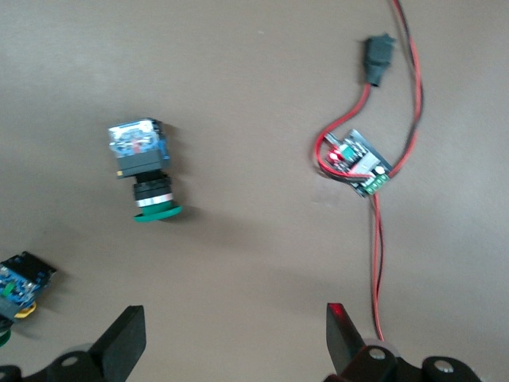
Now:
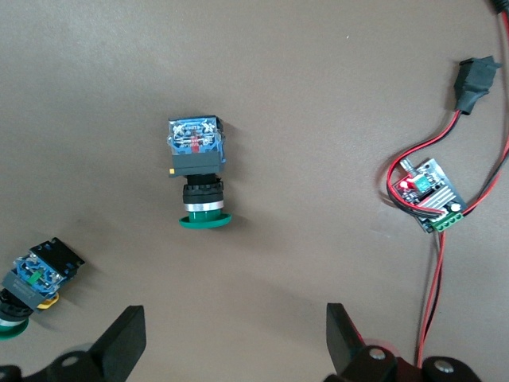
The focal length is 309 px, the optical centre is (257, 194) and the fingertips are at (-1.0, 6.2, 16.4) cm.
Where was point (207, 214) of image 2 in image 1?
[158, 207]
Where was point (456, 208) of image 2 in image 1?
[381, 171]
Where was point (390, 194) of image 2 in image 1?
[321, 167]
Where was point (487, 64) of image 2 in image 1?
[385, 40]
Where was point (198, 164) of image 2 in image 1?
[142, 163]
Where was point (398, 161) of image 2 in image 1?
[325, 136]
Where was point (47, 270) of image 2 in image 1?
[19, 281]
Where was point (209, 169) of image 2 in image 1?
[152, 166]
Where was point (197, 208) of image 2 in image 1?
[148, 203]
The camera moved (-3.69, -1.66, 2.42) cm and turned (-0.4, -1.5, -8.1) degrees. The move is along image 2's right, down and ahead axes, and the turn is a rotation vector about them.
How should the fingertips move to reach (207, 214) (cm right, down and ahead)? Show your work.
In image 1: (158, 207)
Lens distortion: small
Without the rotation = (158, 207) rotated by (0.4, 1.5, 8.1) degrees = (166, 191)
Shift in x = 166 − 207 = -41 px
Pixels from centre = 166 − 257 = -91 px
Depth = (focal length × move right − pixels from centre × move ahead) ÷ shift = (309 × (-3.69) − (-91) × 2.42) ÷ (-41) = (-1140.21 − (-220.22)) ÷ (-41) = -919.99 ÷ (-41) = 22.4 cm
Right of the camera = (x − centre x) × depth ÷ focal length = (207 − 257) × 22.4 ÷ 309 = -3.6 cm
Down from the camera = (y − centre y) × depth ÷ focal length = (214 − 194) × 22.4 ÷ 309 = 1.4 cm
Offset = (right, down, depth) − fingertips = (-3.6, 1.4, 22.4) − (-1.0, 6.2, 16.4) = (-2.6, -4.8, 6.0) cm
Is that point where the fingertips would close? no
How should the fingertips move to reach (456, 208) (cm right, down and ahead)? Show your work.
In image 1: (381, 171)
Lens distortion: small
Without the rotation = (381, 171) rotated by (0.4, 1.5, 8.1) degrees = (393, 187)
Shift in x = 393 − 456 = -63 px
Pixels from centre = 393 − 257 = 136 px
Depth = (focal length × move right − pixels from centre × move ahead) ÷ shift = (309 × (-3.69) − 136 × 2.42) ÷ (-63) = (-1140.21 − 329.12) ÷ (-63) = -1469.33 ÷ (-63) = 23.3 cm
Right of the camera ≈ 15.2 cm
Down from the camera ≈ 1.1 cm
Offset = (right, down, depth) − fingertips = (15.2, 1.1, 23.3) − (-1.0, 6.2, 16.4) = (16.2, -5.1, 6.9) cm
Is that point where the fingertips would close? no
